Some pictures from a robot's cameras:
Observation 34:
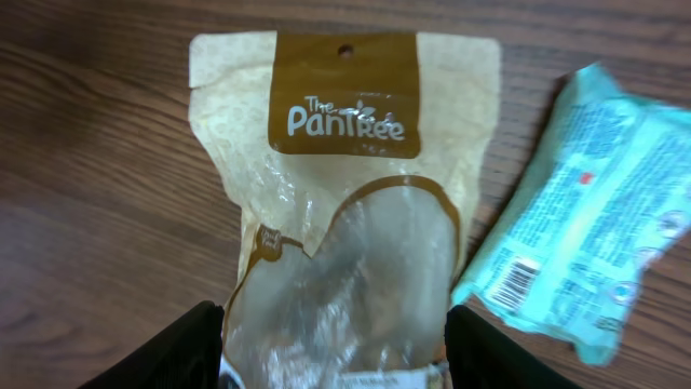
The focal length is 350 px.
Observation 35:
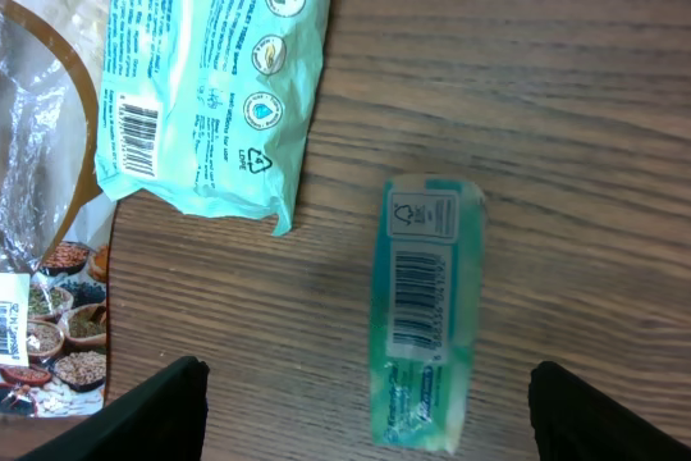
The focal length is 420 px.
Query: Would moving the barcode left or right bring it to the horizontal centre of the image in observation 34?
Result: left
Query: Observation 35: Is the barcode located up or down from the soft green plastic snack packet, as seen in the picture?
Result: down
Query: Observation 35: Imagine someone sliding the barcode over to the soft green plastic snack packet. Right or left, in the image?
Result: left
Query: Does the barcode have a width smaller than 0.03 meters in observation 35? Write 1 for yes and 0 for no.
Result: 1
